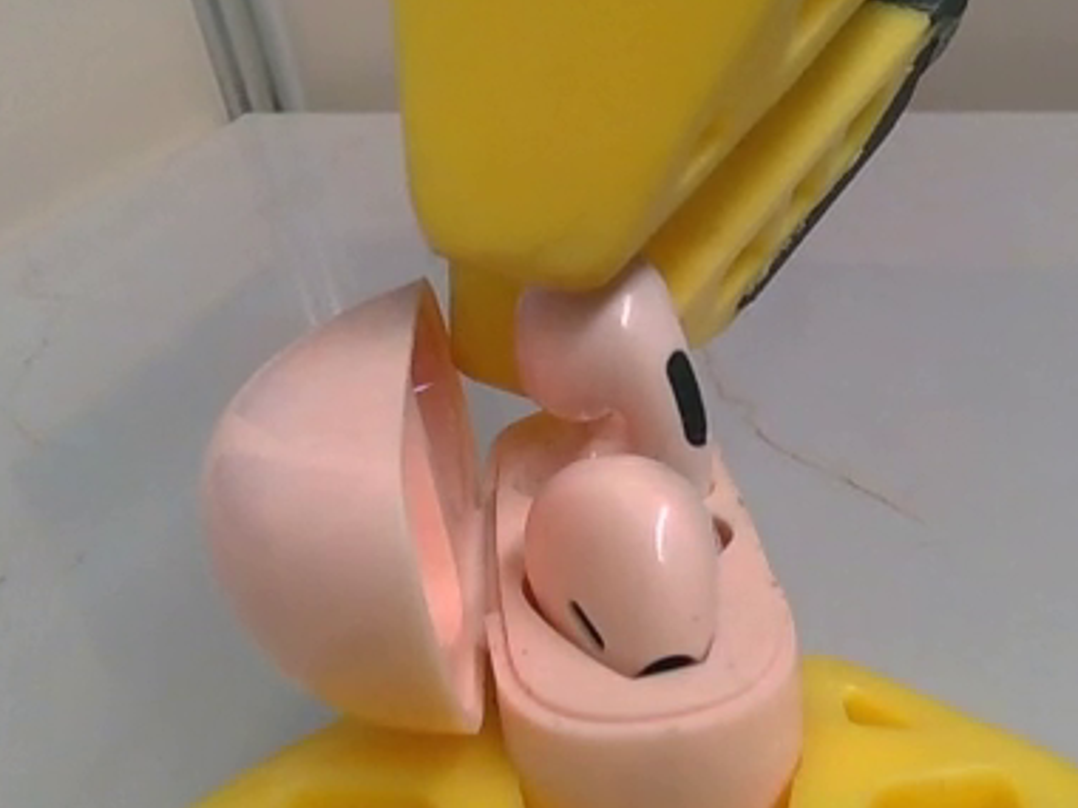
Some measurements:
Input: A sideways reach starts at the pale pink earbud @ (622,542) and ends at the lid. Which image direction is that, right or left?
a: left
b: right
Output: a
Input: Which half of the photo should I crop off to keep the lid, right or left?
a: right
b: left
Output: a
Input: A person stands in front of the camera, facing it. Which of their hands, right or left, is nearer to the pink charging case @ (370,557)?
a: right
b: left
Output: a
